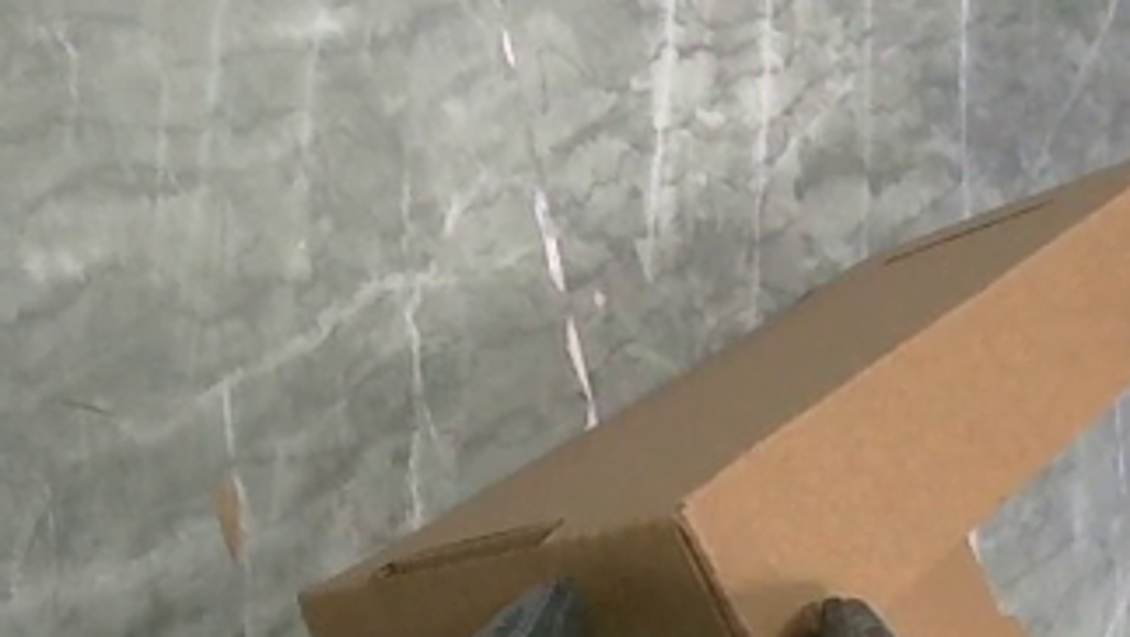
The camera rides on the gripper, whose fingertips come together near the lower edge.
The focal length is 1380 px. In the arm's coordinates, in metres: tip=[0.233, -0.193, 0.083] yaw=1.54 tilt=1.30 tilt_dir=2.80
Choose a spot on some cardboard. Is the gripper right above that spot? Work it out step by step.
Cardboard: at (813, 467)
Going straight down, the gripper lands at: (696, 623)
Offset right in the image ~ 0.008 m
Offset up in the image ~ 0.018 m
Image right, in the arm's axes = (cos(yaw), sin(yaw)) = (cos(1.54), sin(1.54)) = (0.031, 1.000)
Image up, in the arm's axes = (-sin(yaw), cos(yaw)) = (-1.000, 0.031)
Move = offset right * image right + offset up * image up = 0.008 * (0.031, 1.000) + 0.018 * (-1.000, 0.031) = (-0.018, 0.009) m
Target = tip + move = (0.233, -0.193) + (-0.018, 0.009) = (0.215, -0.184) m
Distance to move = sqrt((-0.018)**2 + 0.009**2) = 0.02012 m
Lined up (within 0.02 m)? 0.02012 >= 0.02, so no
